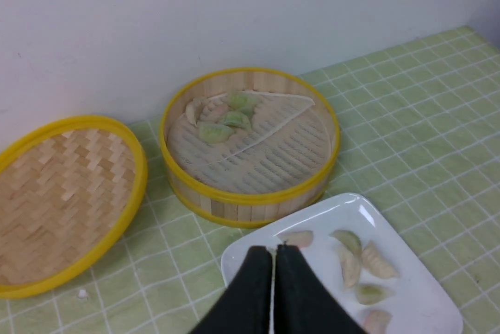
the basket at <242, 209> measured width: 10.0 inches
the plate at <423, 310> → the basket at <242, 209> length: 10.0 inches
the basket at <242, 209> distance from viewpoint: 21.2 inches
